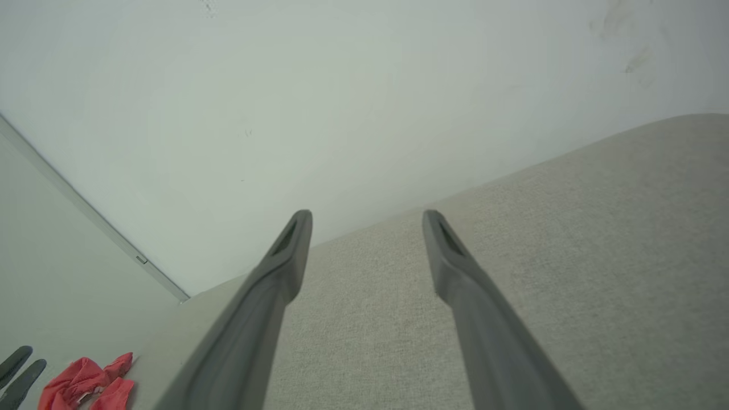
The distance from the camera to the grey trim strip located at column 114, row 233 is 88.3 centimeters.
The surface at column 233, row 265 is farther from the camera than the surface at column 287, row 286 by 80.4 centimeters.
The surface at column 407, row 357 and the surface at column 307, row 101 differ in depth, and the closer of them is the surface at column 407, row 357.
